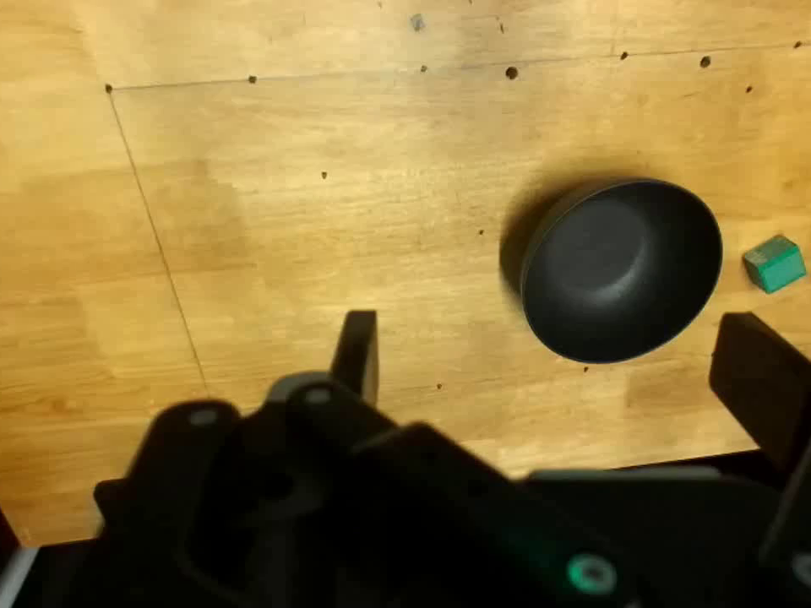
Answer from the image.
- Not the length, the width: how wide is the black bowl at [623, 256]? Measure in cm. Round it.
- 17 centimetres or so.
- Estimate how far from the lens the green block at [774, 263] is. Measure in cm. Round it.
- Looks like 56 centimetres.
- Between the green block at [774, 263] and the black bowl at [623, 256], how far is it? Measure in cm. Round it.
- Somewhere around 13 centimetres.
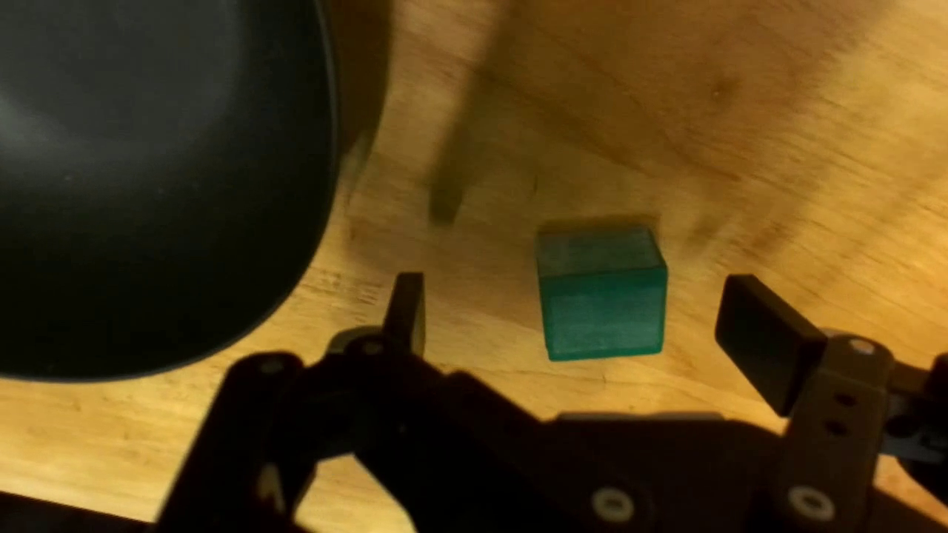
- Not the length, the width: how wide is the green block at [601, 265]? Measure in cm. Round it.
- 4 centimetres or so.
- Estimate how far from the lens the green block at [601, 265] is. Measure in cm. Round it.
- Looks like 16 centimetres.
